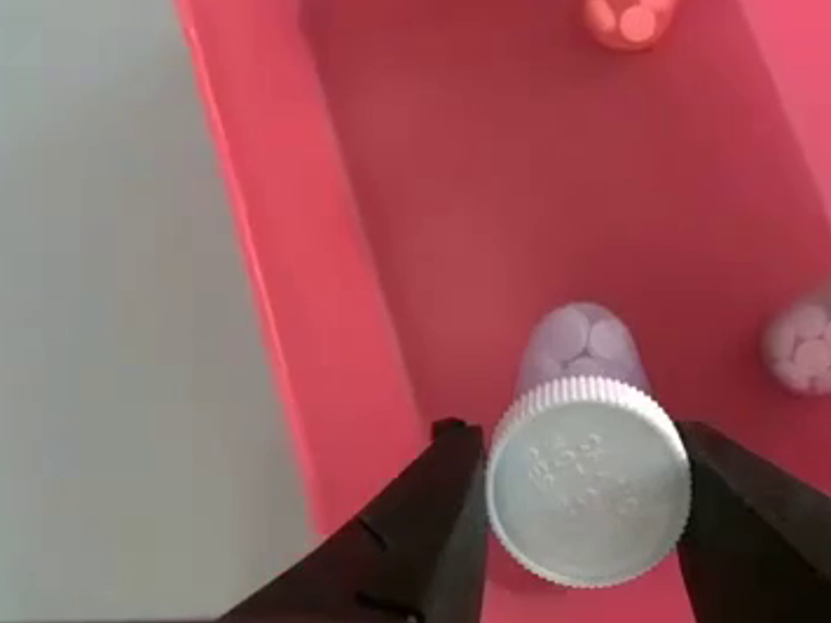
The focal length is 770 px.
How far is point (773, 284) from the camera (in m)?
0.176
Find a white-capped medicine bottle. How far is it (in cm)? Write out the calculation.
Position in the image: (586, 478)
Opposite edges: (490, 445), (682, 445)
Size in the image = 682 - 490 = 192 px
Physical size ≈ 2.3 cm
Distance = focal length × physical size / size in the image = 770 × 2.3 / 192 = 9.2 cm
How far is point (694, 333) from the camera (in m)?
0.175
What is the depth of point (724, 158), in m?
0.181
